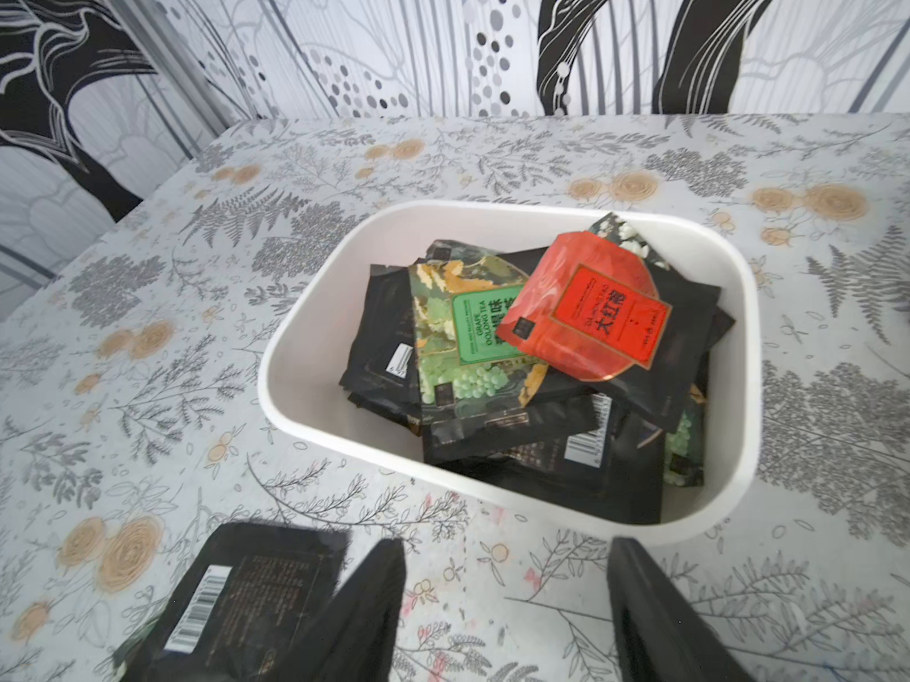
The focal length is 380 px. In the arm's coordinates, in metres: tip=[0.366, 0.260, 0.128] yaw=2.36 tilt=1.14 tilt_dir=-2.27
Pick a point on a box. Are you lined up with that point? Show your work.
Box: at (273, 402)
Spot straight below the gripper: (550, 610)
Gap right in the image ≈ -0.131 m
Gap up in the image ≈ 0.079 m
Image right, in the arm's axes = (cos(yaw), sin(yaw)) = (cos(2.36), sin(2.36)) = (-0.710, 0.704)
Image up, in the arm's axes = (-sin(yaw), cos(yaw)) = (-0.704, -0.710)
Move = gap right × image right + gap up × image up = -0.131 × (-0.710, 0.704) + 0.079 × (-0.704, -0.710) = (0.037, -0.148) m
Goal = tip + move = (0.366, 0.260) + (0.037, -0.148) = (0.403, 0.112) m
Length of the move = √(0.037² + (-0.148)²) = 0.153 m
Lined up (within 0.02 m)? 0.153 ≥ 0.02, so no
